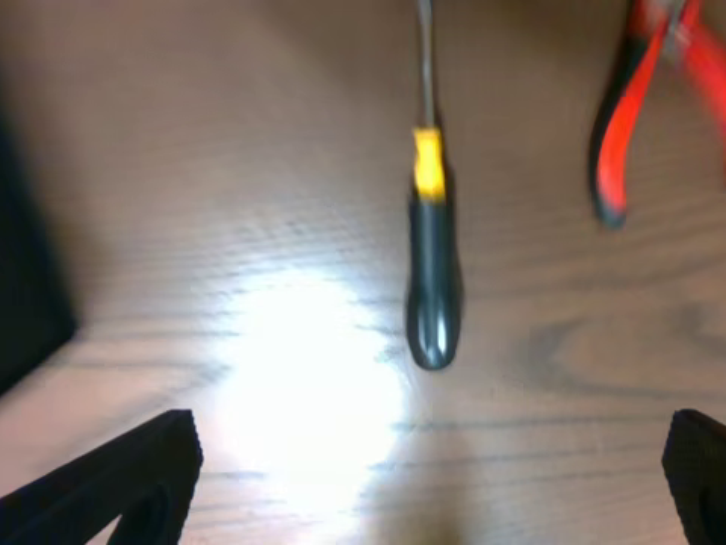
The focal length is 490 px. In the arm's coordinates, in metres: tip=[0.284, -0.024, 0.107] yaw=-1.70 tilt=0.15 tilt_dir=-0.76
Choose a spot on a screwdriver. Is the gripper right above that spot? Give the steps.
Screwdriver: pixel (434, 302)
Going straight down, the gripper lands at: (405, 270)
Offset right in the picture ≈ 0.011 m
Offset up in the picture ≈ -0.011 m
Picture right, in the arm's axes = (cos(yaw), sin(yaw)) = (cos(-1.70), sin(-1.70)) = (-0.129, -0.992)
Picture up, in the arm's axes = (-sin(yaw), cos(yaw)) = (0.992, -0.129)
Move = offset right × picture right + offset up × picture up = 0.011 × (-0.129, -0.992) + (-0.011) × (0.992, -0.129) = (-0.012, -0.009) m
Goal = tip + move = (0.284, -0.024) + (-0.012, -0.009) = (0.272, -0.033) m
Distance to move = √((-0.012)² + (-0.009)²) = 0.015 m
Lined up (within 0.02 m)? 0.015 < 0.02, so yes
